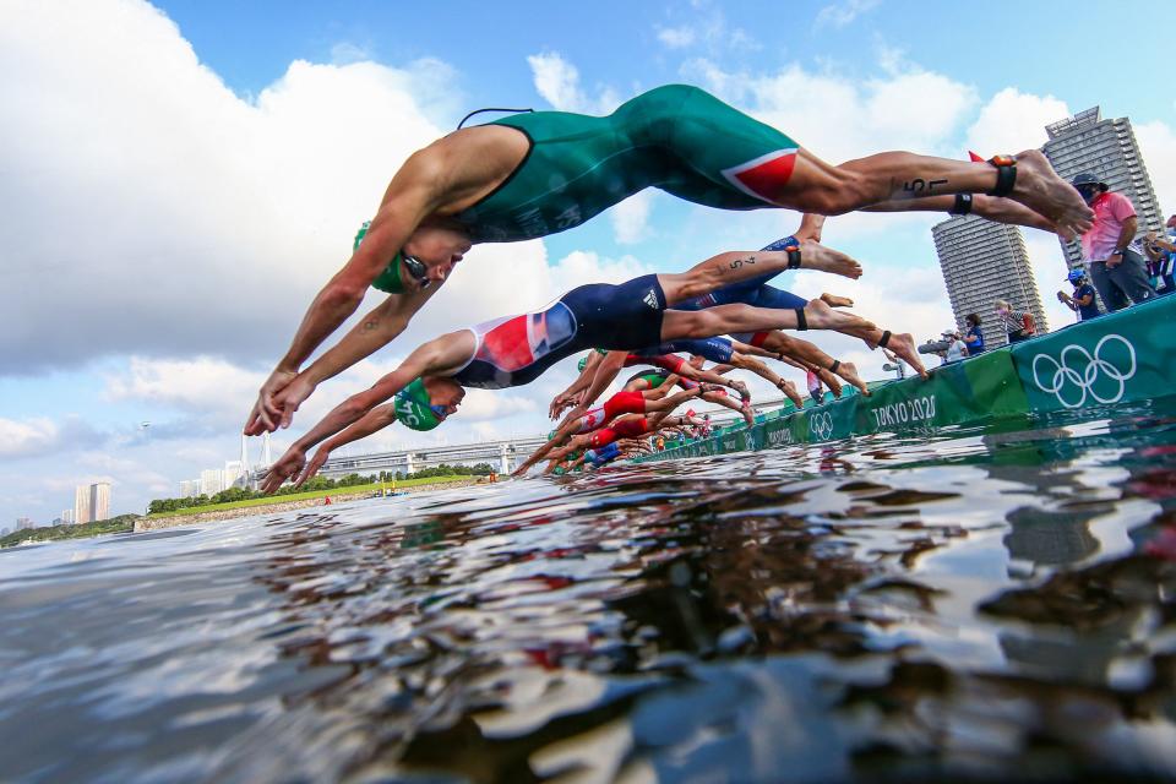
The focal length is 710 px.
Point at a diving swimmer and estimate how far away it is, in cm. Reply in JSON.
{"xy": [600, 177], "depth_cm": 168.8}
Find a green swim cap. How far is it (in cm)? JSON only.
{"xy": [388, 272], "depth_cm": 190.4}
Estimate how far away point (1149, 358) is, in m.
1.612
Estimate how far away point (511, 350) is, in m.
2.428
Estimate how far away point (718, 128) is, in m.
1.531
